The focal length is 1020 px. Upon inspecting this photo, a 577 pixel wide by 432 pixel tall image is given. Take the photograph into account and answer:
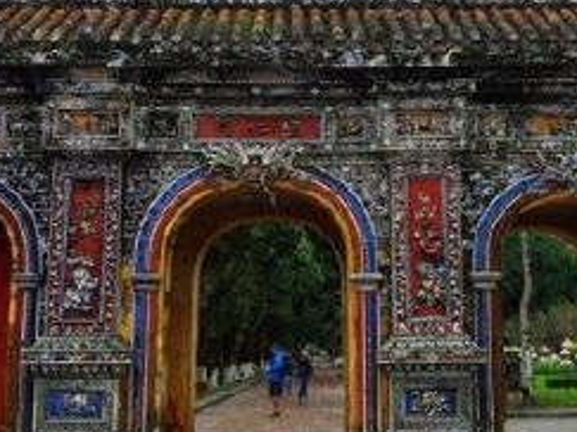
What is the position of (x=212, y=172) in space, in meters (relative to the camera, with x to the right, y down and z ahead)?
(-0.83, -0.49, 11.17)

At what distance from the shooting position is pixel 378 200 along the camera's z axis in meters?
11.1

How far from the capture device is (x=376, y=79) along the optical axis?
11047 millimetres

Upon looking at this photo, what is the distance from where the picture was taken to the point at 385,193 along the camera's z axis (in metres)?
11.1

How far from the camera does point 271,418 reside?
802 inches

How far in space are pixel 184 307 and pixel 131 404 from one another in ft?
8.43

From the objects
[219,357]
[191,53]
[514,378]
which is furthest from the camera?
[219,357]

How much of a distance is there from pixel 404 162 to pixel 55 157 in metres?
3.81

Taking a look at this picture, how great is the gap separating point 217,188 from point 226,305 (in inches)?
716

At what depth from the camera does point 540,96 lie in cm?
1127

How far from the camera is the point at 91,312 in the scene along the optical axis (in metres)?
11.0

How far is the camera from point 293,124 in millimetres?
11260

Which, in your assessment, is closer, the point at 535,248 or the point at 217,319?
the point at 217,319

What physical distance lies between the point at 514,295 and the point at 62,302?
92.4 feet

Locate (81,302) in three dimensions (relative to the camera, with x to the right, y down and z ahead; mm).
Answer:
(-2173, 894, 10993)

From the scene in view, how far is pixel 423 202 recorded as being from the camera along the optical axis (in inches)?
434

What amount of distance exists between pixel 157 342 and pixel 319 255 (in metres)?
25.1

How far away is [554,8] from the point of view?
1226 centimetres

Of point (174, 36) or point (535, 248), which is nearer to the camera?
point (174, 36)

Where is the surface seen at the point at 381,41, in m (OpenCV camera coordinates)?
(1.01, -1.91, 10.98)

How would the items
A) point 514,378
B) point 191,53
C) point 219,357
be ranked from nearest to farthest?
point 191,53 → point 514,378 → point 219,357

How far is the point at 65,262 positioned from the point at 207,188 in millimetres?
1692

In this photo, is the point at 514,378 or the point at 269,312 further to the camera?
the point at 269,312
